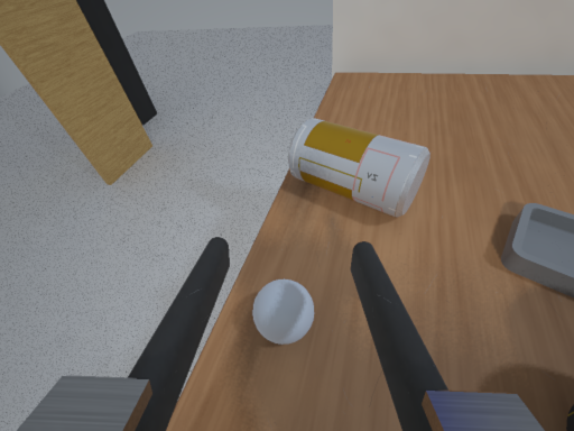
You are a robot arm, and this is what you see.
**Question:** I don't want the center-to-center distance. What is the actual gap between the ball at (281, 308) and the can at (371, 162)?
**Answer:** Approx. 10 centimeters

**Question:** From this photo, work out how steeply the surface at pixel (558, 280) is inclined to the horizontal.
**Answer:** Approx. 90 degrees

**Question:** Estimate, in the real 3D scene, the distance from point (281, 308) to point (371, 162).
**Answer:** Approx. 14 centimeters

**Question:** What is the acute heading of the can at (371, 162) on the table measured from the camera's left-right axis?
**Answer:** Approx. 37 degrees

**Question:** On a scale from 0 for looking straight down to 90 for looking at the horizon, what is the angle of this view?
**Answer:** Approx. 43 degrees

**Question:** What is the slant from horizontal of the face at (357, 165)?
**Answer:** Approx. 50 degrees

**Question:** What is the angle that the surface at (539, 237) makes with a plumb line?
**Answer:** Approx. 90 degrees

